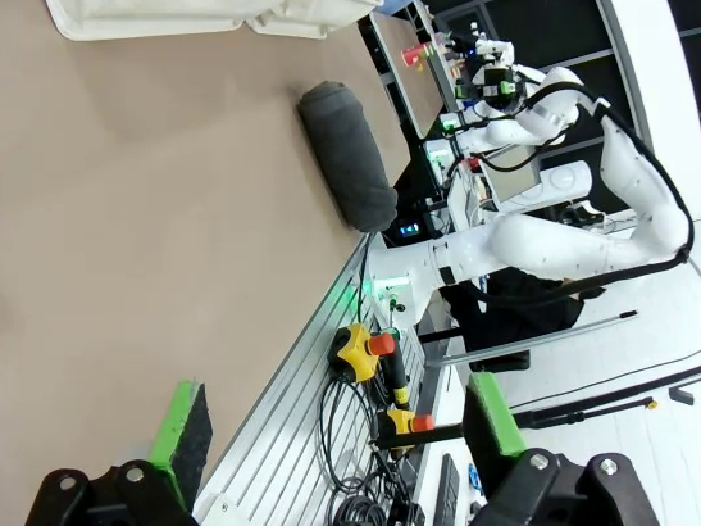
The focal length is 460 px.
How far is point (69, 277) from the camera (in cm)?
24.8
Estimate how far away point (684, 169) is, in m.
3.349
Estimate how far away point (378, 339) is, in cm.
79.8
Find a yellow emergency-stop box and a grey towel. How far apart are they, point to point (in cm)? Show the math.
Yellow emergency-stop box: pixel (363, 349), depth ~ 79.9 cm
Grey towel: pixel (346, 172), depth ~ 59.6 cm
Difference in the image plane ~ 27.2 cm
Depth difference = 79.9 - 59.6 = 20.3 cm
Distance = sqrt(difference in the image plane**2 + depth difference**2) = sqrt(27.2**2 + 20.3**2) = 33.9 cm
